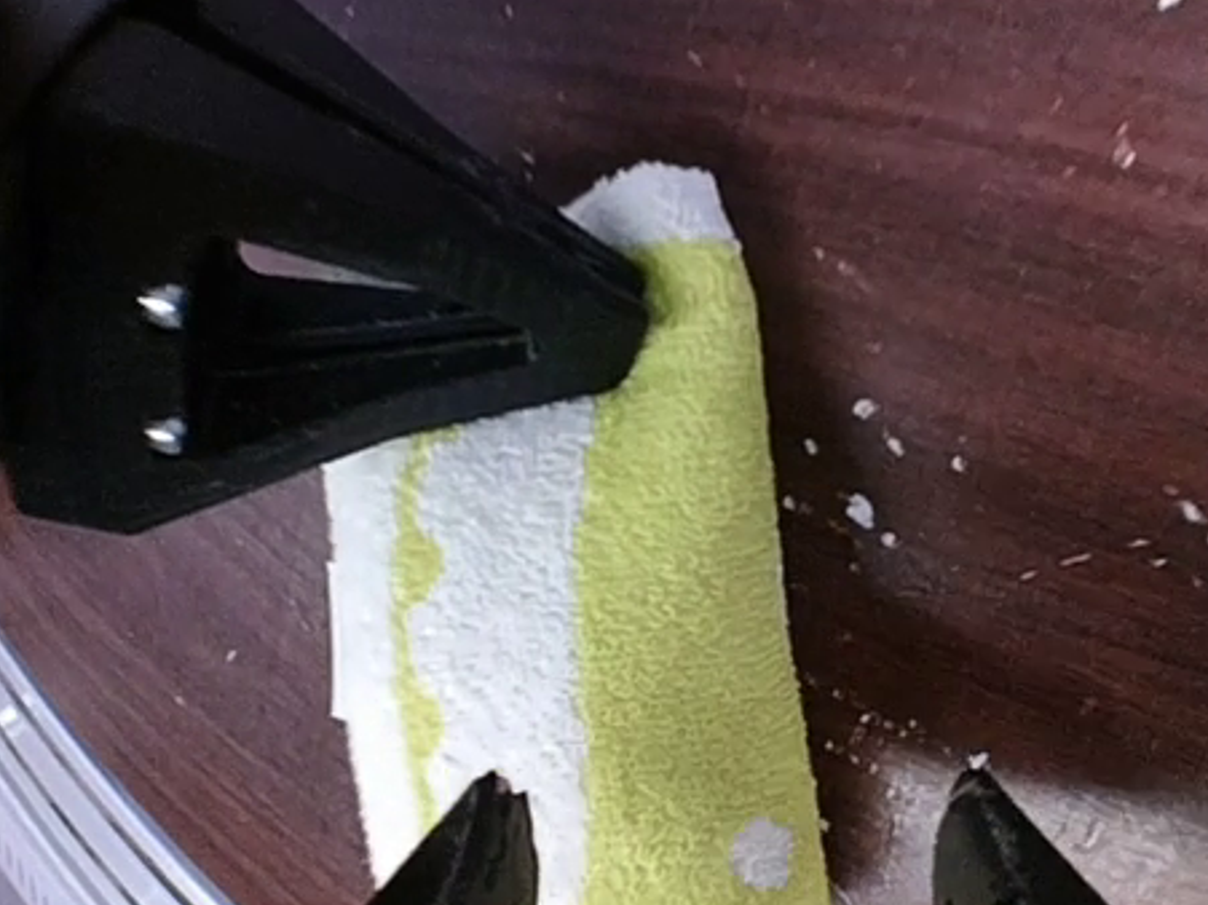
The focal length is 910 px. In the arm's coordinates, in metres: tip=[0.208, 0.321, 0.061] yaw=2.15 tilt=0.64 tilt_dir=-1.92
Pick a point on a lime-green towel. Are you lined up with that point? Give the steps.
Lime-green towel: at (561, 587)
Where the gripper would land if it went straight down: (814, 739)
Offset right in the picture ~ -0.031 m
Offset up in the picture ~ 0.022 m
Picture right, in the arm's axes = (cos(yaw), sin(yaw)) = (cos(2.15), sin(2.15)) = (-0.547, 0.837)
Picture up, in the arm's axes = (-sin(yaw), cos(yaw)) = (-0.837, -0.547)
Move = offset right * picture right + offset up * picture up = -0.031 * (-0.547, 0.837) + 0.022 * (-0.837, -0.547) = (-0.001, -0.038) m
Goal = tip + move = (0.208, 0.321) + (-0.001, -0.038) = (0.207, 0.283) m
Length of the move = sqrt((-0.001)**2 + (-0.038)**2) = 0.038 m
Lined up (within 0.02 m)? 0.038 >= 0.02, so no
